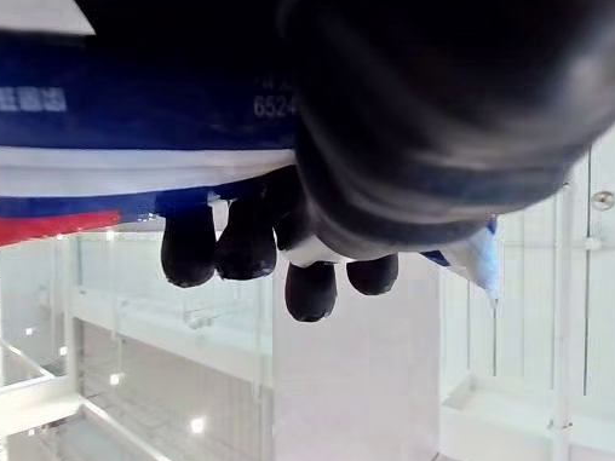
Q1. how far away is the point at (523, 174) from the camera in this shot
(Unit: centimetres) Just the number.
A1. 7.0

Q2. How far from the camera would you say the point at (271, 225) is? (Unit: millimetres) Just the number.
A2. 109

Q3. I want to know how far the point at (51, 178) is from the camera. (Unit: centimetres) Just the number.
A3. 7.2

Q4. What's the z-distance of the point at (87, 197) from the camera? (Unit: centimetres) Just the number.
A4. 7.8

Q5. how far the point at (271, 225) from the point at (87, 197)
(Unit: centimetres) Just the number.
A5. 4.8

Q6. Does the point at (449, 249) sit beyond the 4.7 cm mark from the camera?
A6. yes

